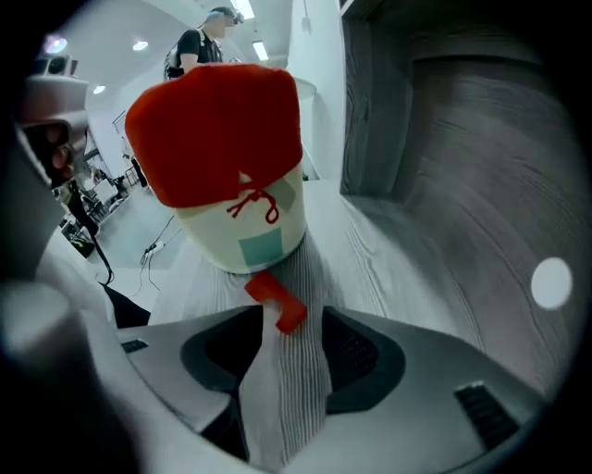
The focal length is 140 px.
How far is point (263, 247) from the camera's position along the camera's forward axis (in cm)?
14.8

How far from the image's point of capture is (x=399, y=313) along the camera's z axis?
122mm

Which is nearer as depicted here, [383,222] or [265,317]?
[265,317]

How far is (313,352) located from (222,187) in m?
0.163

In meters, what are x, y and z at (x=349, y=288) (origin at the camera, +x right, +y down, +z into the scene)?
(0.064, 0.062, 0.153)

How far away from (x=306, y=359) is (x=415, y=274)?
0.170 metres

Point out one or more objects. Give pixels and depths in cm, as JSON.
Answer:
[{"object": "container", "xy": [223, 158], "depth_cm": 7.8}, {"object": "grey wood-grain table", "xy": [408, 250], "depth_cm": 17.7}, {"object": "small red block", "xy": [286, 304], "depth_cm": 12.2}]

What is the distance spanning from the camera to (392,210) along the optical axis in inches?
9.49

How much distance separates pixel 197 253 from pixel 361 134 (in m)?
0.352

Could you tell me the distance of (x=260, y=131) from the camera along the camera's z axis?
8.1 centimetres

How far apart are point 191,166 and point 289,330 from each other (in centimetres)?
15.3

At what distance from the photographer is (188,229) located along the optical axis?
0.396 feet

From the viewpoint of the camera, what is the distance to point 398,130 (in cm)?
18.5

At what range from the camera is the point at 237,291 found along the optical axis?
162 mm

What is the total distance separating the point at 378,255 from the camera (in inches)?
6.99

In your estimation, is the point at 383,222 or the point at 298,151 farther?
the point at 383,222

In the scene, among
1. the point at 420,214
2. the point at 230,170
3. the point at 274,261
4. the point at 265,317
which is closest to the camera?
the point at 230,170

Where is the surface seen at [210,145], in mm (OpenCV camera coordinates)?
(-53, -56, 70)
